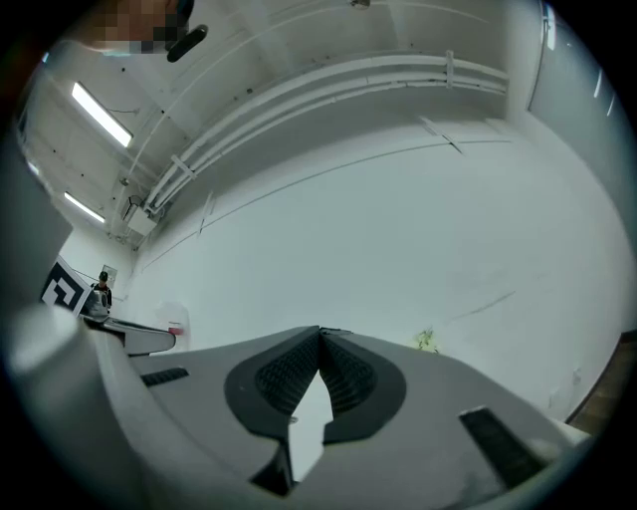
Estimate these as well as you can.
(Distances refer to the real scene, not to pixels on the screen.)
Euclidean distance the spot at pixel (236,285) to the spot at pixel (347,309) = 0.76 m.
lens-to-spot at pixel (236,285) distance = 0.95 m.
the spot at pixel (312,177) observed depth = 1.13 m.
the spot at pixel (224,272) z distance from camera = 1.05 m.
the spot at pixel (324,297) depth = 0.71 m.
